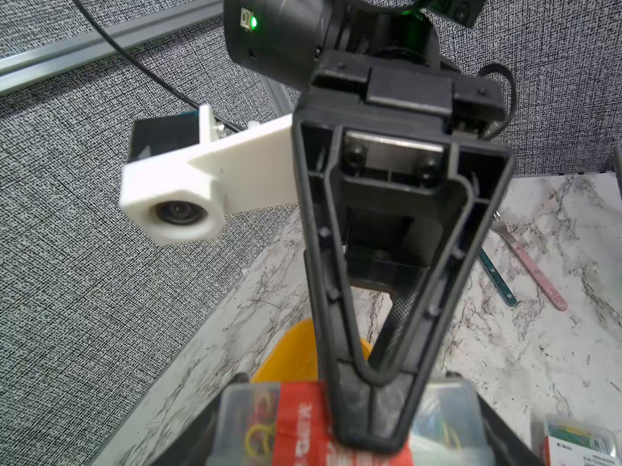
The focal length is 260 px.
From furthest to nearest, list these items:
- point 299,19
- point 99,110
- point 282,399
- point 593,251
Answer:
point 99,110, point 593,251, point 299,19, point 282,399

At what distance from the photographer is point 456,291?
62mm

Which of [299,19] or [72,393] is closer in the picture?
[299,19]

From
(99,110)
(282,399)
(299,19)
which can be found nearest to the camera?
(282,399)

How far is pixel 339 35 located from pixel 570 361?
0.38m

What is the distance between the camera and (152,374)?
0.52 meters

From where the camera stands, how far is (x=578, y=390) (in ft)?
0.78

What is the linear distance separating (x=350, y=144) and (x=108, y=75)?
657 mm

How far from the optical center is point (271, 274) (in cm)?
58.5

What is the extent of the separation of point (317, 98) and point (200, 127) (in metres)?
0.06

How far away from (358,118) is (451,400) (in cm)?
7.5

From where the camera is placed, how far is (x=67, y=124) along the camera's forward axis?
0.51 meters

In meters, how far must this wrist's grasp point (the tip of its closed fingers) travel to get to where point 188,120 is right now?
0.12

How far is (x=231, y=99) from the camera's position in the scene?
0.74 meters

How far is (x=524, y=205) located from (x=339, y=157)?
509mm

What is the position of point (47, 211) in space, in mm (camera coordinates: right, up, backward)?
(-433, 33, -495)

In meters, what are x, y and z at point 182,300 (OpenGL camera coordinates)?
(-0.294, -0.149, -0.649)

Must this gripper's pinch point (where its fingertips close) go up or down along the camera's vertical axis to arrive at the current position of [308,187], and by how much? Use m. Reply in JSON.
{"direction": "up", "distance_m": 0.064}

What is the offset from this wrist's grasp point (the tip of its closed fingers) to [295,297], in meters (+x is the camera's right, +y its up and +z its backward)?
(-0.038, -0.064, -0.411)

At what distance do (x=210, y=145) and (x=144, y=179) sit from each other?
0.03 meters

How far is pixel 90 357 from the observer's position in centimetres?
53.2

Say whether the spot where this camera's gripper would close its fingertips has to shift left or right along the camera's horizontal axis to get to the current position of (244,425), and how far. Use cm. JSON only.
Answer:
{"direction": "left", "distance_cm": 2.8}

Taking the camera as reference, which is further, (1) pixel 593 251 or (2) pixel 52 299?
(2) pixel 52 299

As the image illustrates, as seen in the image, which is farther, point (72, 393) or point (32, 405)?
point (72, 393)

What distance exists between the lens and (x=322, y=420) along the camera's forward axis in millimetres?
59

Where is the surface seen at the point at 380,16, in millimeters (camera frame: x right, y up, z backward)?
(39, 112, -143)

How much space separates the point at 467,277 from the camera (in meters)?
0.06
